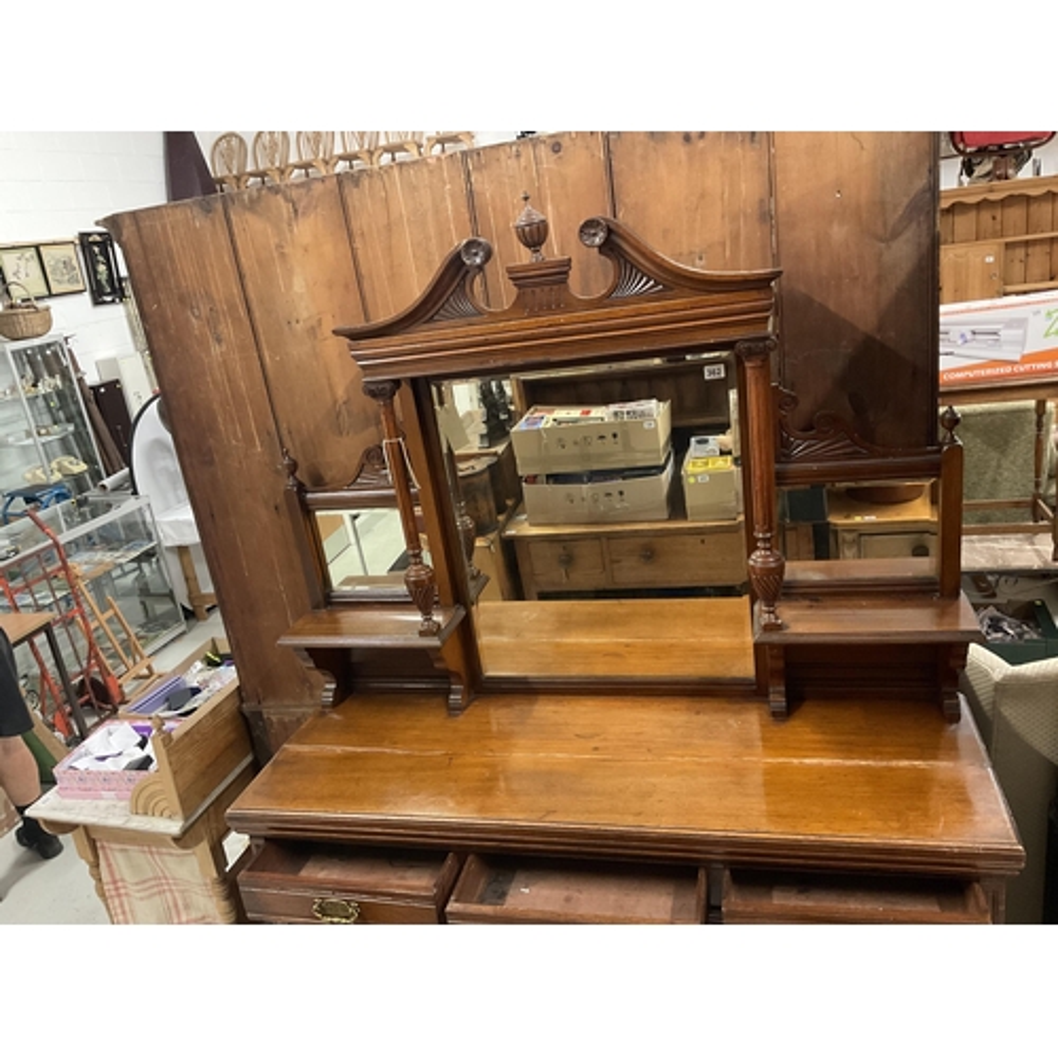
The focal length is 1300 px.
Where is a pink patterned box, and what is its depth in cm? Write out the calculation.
Position in the image: (96, 775)
Opposite edges: (60, 790), (168, 726)
Apparent size = √((168 − 60)² + (790 − 726)²) = 126 px
True size ≈ 28.3 cm
Depth = focal length × true size ÷ apparent size = 1300 × 28.3 ÷ 126 = 292.0 cm
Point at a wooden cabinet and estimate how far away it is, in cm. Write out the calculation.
Position in the image: (616, 722)
Opposite edges: (343, 335), (997, 919)
Apparent size = √((997 − 343)² + (919 − 335)²) = 877 px
True size ≈ 156.7 cm
Depth = focal length × true size ÷ apparent size = 1300 × 156.7 ÷ 877 = 232.3 cm
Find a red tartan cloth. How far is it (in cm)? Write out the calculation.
Position in the image: (155, 887)
Opposite edges: (100, 866), (219, 913)
Apparent size = √((219 − 100)² + (913 − 866)²) = 128 px
True size ≈ 29.6 cm
Depth = focal length × true size ÷ apparent size = 1300 × 29.6 ÷ 128 = 300.6 cm
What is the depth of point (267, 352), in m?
2.629
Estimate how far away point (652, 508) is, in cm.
247.0
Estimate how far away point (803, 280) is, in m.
2.296
